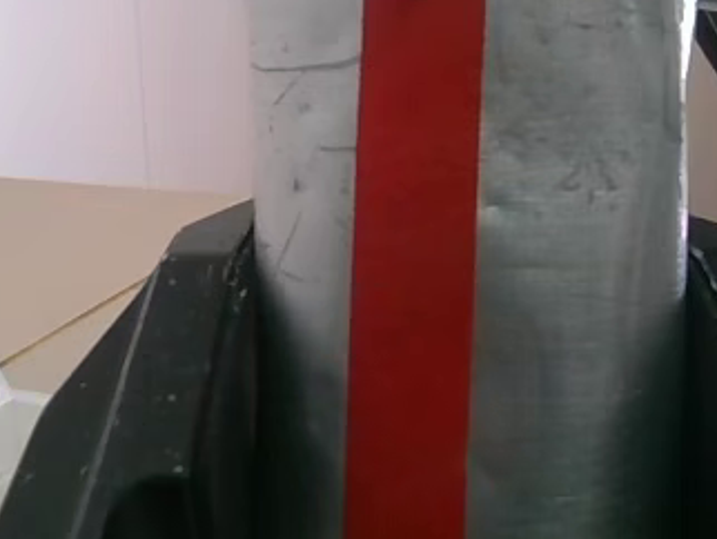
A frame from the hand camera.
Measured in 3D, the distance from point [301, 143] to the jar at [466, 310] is 0.7 inches.
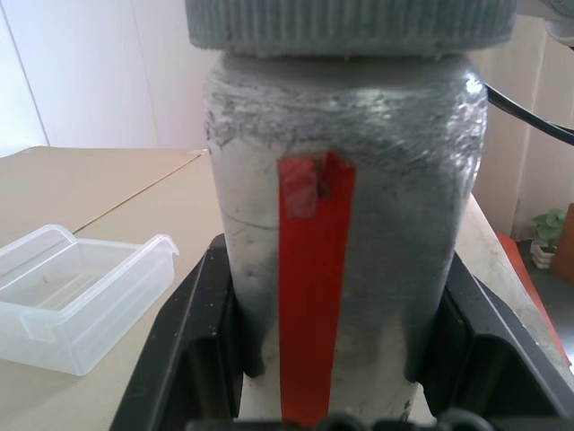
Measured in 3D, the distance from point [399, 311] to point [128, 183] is 19.4 inches.
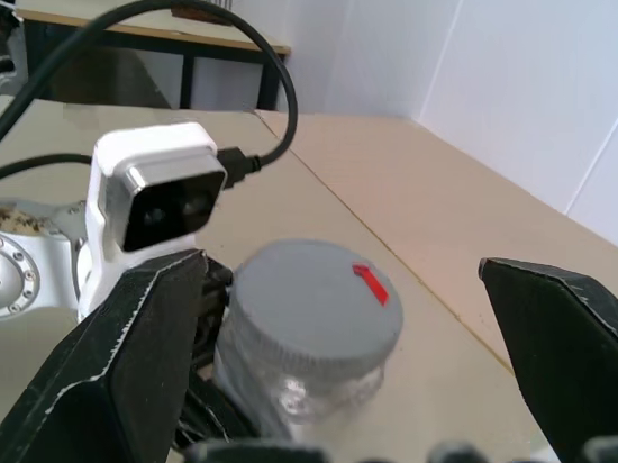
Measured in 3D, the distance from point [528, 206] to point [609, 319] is 28.6 inches.
